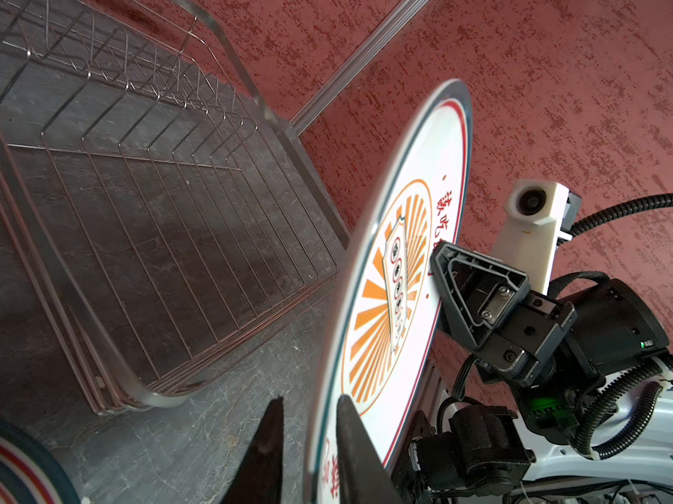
Prompt: Is the dish rack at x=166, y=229 within a radius of 0.1 meters around the gripper fingertips?
a) Yes
b) No
Response: b

